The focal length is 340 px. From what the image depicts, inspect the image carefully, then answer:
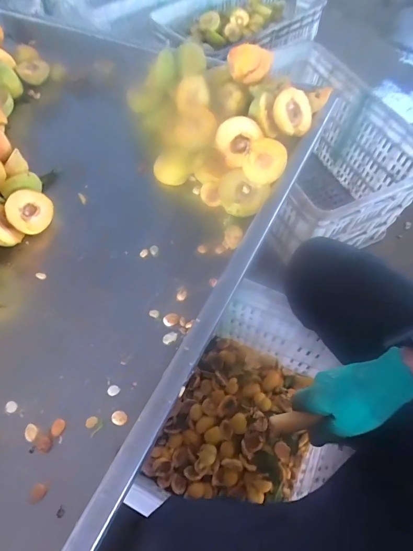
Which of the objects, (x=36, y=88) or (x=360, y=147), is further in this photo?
(x=360, y=147)

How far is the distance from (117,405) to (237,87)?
1.494ft

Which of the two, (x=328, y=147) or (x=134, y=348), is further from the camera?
(x=328, y=147)

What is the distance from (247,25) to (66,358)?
113.5 centimetres

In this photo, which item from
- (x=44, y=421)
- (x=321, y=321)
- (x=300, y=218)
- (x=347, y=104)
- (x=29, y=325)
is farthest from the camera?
(x=347, y=104)

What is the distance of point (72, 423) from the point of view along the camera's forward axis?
1.138 feet

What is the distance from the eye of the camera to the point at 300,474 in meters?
0.61

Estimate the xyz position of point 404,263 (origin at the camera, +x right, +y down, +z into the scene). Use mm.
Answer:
(549, -34, 937)

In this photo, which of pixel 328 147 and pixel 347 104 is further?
pixel 328 147

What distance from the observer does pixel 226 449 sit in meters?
0.63

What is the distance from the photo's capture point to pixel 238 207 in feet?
1.51

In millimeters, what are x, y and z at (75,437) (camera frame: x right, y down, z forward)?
(-131, 163, 340)

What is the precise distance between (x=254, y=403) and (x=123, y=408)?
15.36 inches

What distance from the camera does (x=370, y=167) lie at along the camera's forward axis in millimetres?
907

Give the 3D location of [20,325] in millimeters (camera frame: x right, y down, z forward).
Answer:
(-222, 60, 404)

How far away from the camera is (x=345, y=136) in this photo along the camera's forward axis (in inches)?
36.68

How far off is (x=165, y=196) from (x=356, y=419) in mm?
369

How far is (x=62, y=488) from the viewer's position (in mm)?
319

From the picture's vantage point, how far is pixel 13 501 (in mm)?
315

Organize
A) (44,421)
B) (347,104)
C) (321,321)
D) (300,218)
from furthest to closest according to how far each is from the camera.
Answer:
(347,104)
(300,218)
(321,321)
(44,421)

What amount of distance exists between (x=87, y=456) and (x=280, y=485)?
425 mm

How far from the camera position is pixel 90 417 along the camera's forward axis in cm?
34.9

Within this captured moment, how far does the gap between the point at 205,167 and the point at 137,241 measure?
0.483 ft
